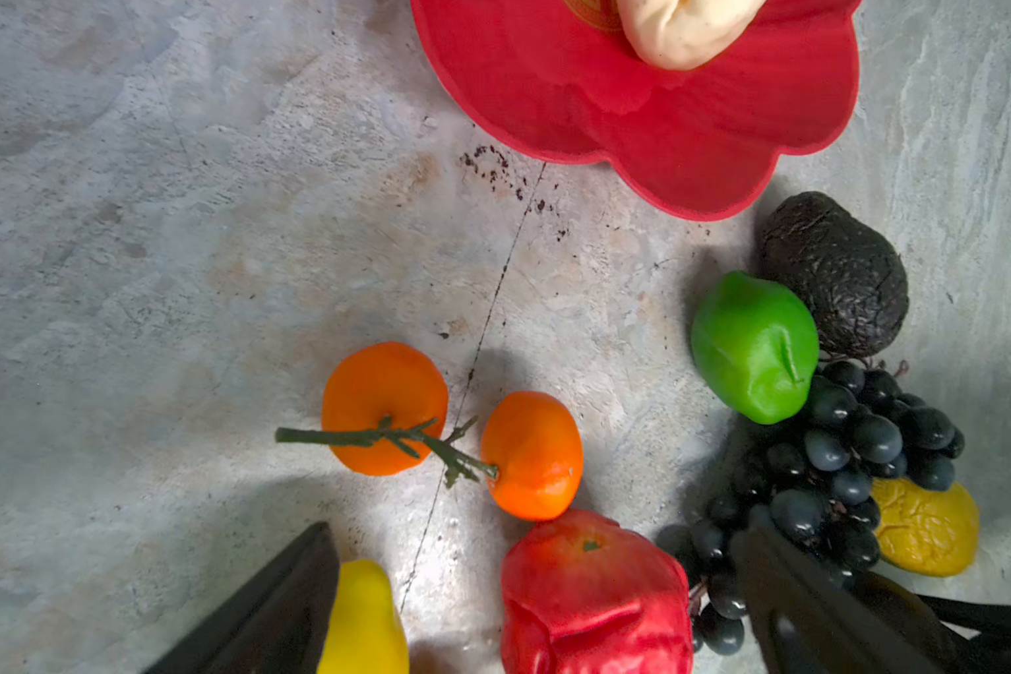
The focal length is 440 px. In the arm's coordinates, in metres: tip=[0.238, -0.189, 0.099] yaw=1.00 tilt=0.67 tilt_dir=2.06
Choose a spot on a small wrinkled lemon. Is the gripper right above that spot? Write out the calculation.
Small wrinkled lemon: pixel (926, 535)
Spot straight below the gripper: (449, 447)
Gap right in the picture ~ 0.234 m
Gap up in the picture ~ -0.050 m
Picture right, in the arm's axes = (cos(yaw), sin(yaw)) = (cos(1.00), sin(1.00)) = (0.540, 0.841)
Picture up, in the arm's axes = (-sin(yaw), cos(yaw)) = (-0.841, 0.540)
Move = gap right * picture right + gap up * picture up = 0.234 * (0.540, 0.841) + (-0.050) * (-0.841, 0.540) = (0.168, 0.170) m
Target = tip + move = (0.238, -0.189) + (0.168, 0.170) = (0.406, -0.019) m
Distance to move = sqrt(0.168**2 + 0.170**2) = 0.239 m
Lined up (within 0.02 m)? 0.239 >= 0.02, so no
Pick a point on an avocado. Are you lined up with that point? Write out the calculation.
Avocado: pixel (830, 257)
Spot straight below the gripper: (449, 447)
Gap right in the picture ~ 0.170 m
Gap up in the picture ~ 0.077 m
Picture right, in the arm's axes = (cos(yaw), sin(yaw)) = (cos(1.00), sin(1.00)) = (0.540, 0.841)
Picture up, in the arm's axes = (-sin(yaw), cos(yaw)) = (-0.841, 0.540)
Move = gap right * picture right + gap up * picture up = 0.170 * (0.540, 0.841) + 0.077 * (-0.841, 0.540) = (0.027, 0.185) m
Target = tip + move = (0.238, -0.189) + (0.027, 0.185) = (0.265, -0.004) m
Distance to move = sqrt(0.027**2 + 0.185**2) = 0.187 m
Lined up (within 0.02 m)? 0.187 >= 0.02, so no
